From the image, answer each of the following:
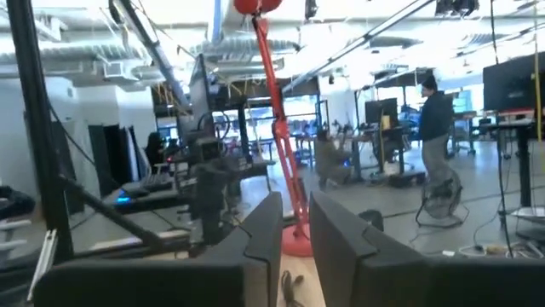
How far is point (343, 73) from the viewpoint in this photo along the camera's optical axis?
503.4cm

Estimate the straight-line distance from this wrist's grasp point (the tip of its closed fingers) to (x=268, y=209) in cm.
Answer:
2.6

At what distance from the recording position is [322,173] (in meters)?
5.008

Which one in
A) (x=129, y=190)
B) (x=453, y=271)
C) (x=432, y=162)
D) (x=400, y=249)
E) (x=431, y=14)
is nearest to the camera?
(x=453, y=271)

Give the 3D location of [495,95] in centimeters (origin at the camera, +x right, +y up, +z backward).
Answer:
(213.0, 56.5, -258.4)

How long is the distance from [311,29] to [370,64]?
4.104 feet

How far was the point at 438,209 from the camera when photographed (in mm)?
2984

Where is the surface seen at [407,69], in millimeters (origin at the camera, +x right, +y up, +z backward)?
(2464, 1544, -4923)

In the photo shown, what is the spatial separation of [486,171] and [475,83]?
5.115ft

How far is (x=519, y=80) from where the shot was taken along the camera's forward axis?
7.765 feet

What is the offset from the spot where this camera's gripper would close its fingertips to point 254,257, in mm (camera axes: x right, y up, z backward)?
(-14, -3, 51)

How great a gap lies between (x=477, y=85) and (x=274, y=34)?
3.648 m

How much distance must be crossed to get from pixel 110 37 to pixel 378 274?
5.330 metres

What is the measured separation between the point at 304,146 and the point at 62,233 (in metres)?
4.554

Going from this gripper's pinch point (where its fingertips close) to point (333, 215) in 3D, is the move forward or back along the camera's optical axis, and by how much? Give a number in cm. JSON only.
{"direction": "back", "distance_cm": 2.7}

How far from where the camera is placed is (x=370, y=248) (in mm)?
63

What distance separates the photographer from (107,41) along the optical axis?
432.5cm

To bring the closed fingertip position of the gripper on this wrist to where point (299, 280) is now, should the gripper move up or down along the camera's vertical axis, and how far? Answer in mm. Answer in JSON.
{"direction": "down", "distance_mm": 217}

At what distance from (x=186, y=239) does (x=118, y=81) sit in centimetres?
510.3

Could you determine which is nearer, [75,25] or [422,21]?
[75,25]

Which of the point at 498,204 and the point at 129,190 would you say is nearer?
the point at 129,190

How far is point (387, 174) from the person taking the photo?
4727 mm

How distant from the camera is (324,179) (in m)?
5.010

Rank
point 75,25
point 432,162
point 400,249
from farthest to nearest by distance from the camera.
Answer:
1. point 75,25
2. point 432,162
3. point 400,249

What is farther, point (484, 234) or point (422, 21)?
point (422, 21)

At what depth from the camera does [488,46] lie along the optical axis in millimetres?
4743

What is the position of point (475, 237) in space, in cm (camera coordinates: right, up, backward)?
(185.0, -73.5, -245.9)
